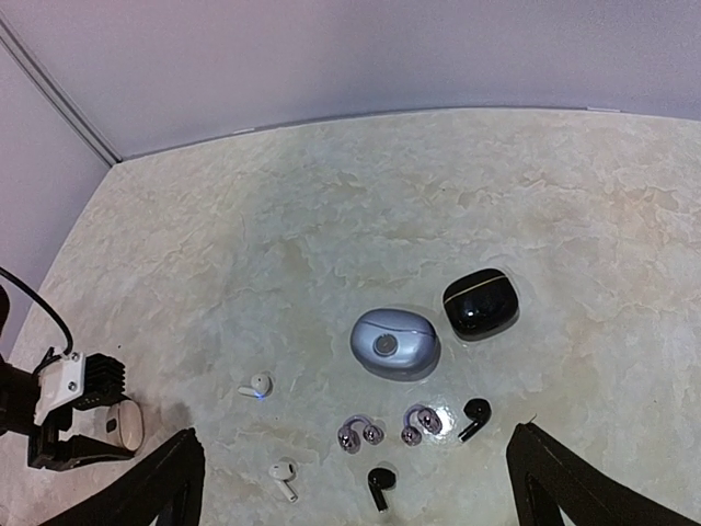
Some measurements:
<question>distance from camera to the point at (526, 273)?</question>
<answer>0.276 metres</answer>
<question>distance from camera to the point at (87, 438)?</question>
<answer>0.242 metres</answer>
<question>distance from camera to the point at (31, 252)?</question>
<answer>0.554 metres</answer>
<question>distance from camera to the point at (394, 208)?</question>
<answer>0.354 metres</answer>
<question>distance from camera to the point at (314, 432)?</question>
<answer>0.261 metres</answer>
<question>distance from camera to the point at (26, 259)?</question>
<answer>0.546 metres</answer>
